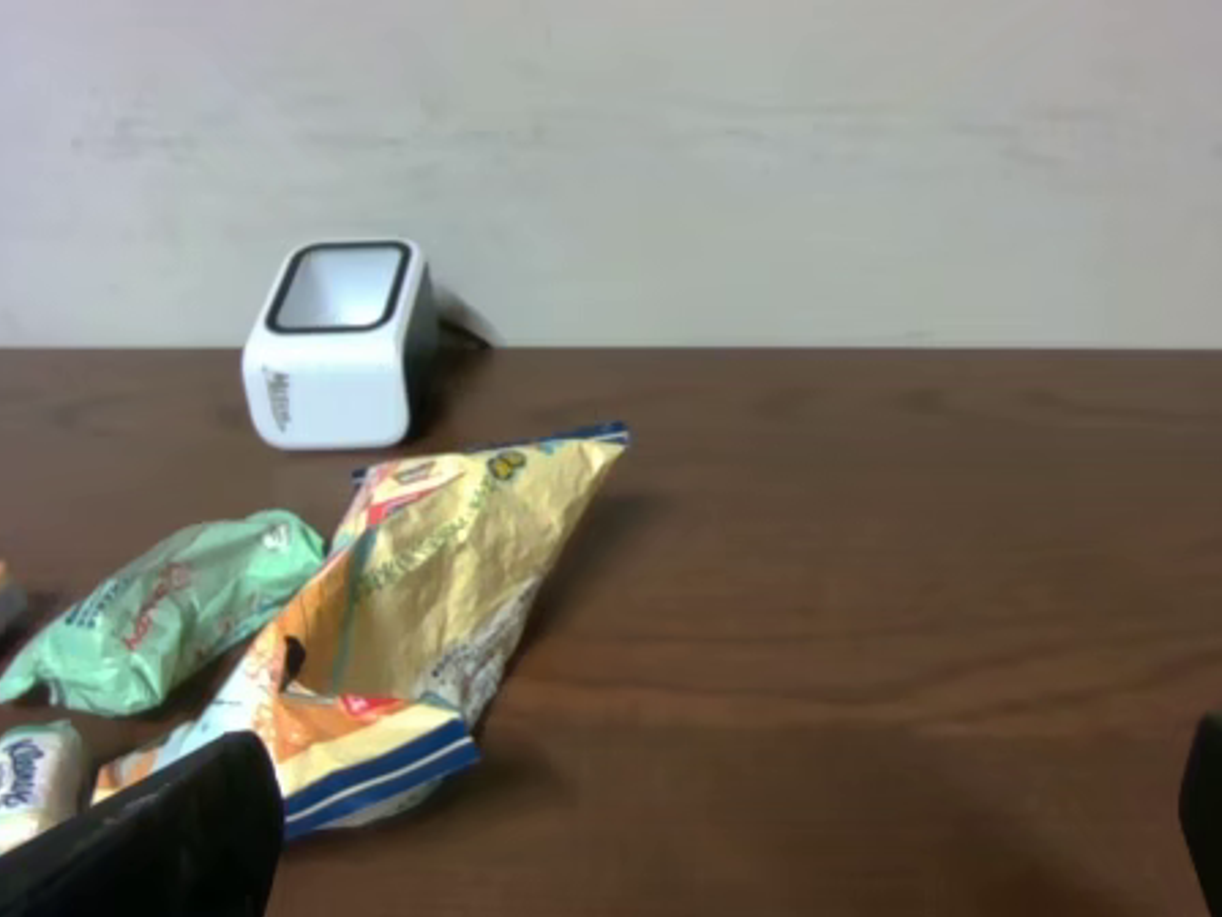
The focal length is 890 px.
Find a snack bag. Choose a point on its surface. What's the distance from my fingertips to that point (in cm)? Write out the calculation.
Where the fingertips would meet: pixel (715, 812), depth ~ 9.5 cm
Snack bag: pixel (195, 596), depth ~ 34.3 cm
Ahead = object depth - fingertip depth = 34.3 - 9.5 = 24.8 cm
Right of the fingertips ~ -20.4 cm
Down from the fingertips ~ 0.8 cm
Straight-line distance = sqrt(ahead**2 + right**2 + down**2) = sqrt(24.8**2 + (-20.4)**2 + 0.8**2) = 32.1 cm
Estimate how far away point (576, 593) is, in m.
0.39
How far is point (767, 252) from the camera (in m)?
0.58
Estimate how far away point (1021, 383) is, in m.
0.55
